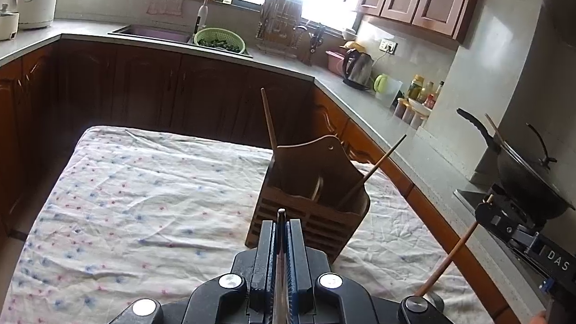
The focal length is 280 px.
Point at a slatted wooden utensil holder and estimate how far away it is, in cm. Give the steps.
Pixel: (307, 179)
Endpoints: (262, 183), (366, 213)
Size in the image = √((366 - 262)² + (213 - 183)²) = 108 px
Physical size ≈ 14.7 cm
Distance from the camera = focal length × physical size / size in the image = 280 × 14.7 / 108 = 38.1 cm
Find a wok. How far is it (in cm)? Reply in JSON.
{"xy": [513, 176], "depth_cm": 57.3}
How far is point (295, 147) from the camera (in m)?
0.396
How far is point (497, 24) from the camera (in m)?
0.731
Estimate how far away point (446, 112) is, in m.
0.992
